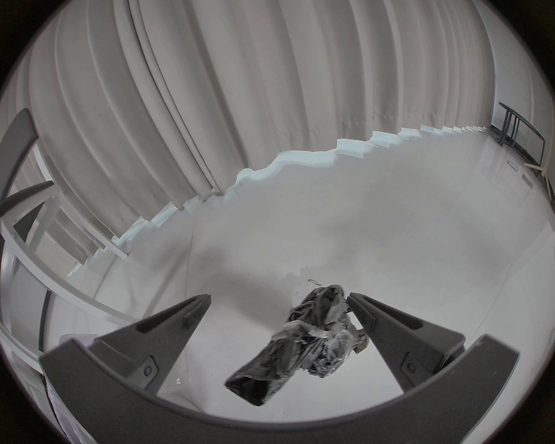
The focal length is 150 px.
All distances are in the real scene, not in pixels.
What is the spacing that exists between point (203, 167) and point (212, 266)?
31.0cm

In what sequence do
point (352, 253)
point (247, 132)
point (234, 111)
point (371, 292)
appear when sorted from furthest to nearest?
1. point (247, 132)
2. point (234, 111)
3. point (352, 253)
4. point (371, 292)

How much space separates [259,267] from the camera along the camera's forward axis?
1.004ft

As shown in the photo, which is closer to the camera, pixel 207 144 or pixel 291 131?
pixel 207 144

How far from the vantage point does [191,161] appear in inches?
16.50

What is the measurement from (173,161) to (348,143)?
27.17 inches

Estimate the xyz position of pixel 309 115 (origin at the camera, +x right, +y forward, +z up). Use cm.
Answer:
(10.9, 43.3, 35.6)

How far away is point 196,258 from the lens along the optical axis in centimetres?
36.3

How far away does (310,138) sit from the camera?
0.497m

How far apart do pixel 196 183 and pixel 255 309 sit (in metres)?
0.438

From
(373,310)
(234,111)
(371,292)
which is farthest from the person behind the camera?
(234,111)

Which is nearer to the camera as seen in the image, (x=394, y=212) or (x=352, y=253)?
(x=352, y=253)

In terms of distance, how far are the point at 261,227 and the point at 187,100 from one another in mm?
404

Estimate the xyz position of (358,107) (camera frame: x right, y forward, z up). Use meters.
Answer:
(0.299, 0.420, 0.416)

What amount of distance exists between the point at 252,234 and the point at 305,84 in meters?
0.479

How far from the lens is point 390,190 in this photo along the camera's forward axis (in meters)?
0.353

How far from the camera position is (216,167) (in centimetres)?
44.3

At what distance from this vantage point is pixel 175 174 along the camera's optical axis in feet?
1.550

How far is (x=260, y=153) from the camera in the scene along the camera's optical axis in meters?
0.502

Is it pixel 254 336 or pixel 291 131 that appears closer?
pixel 254 336

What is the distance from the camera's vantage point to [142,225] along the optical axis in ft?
1.923

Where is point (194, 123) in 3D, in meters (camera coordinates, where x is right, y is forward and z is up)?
(-0.231, 0.340, 0.275)

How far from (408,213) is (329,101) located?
410 mm
